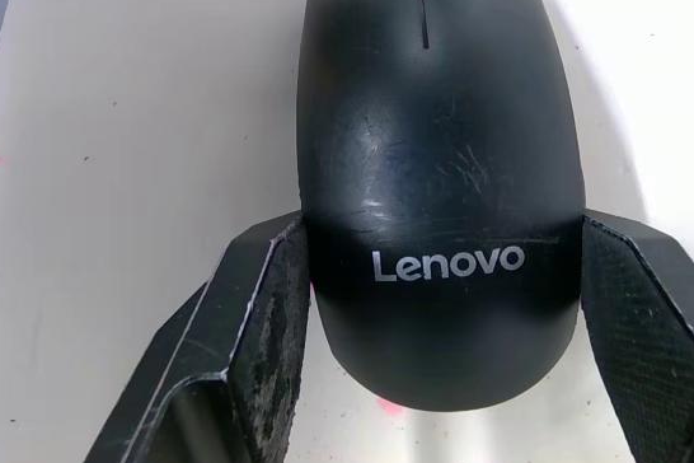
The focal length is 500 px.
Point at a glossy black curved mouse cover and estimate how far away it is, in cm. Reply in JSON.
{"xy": [440, 179], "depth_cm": 8.5}
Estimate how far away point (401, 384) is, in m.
0.088
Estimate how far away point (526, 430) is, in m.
0.108
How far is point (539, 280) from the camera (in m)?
0.085
